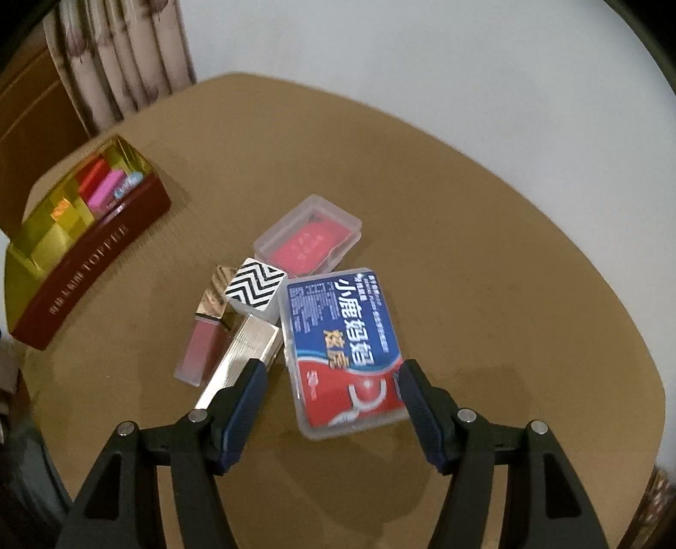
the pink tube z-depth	0.13 m
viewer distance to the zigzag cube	0.14 m
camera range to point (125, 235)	0.18 m
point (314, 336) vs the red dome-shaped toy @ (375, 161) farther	Not in view
